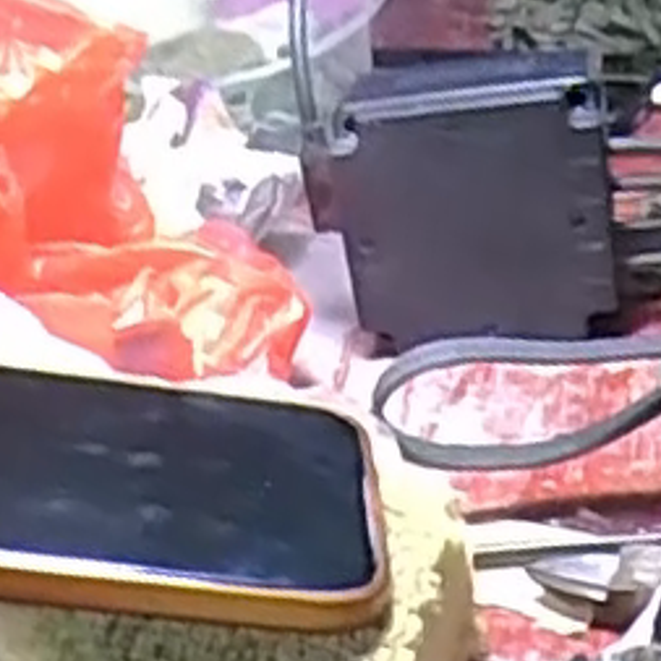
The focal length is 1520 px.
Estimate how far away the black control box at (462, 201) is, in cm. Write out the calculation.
Edge pixels: (309, 197), (611, 197)
True size ≈ 8.9 cm
Apparent size = 611 − 309 = 302 px
Depth = focal length × true size / apparent size = 1520 × 8.9 / 302 = 44.8 cm
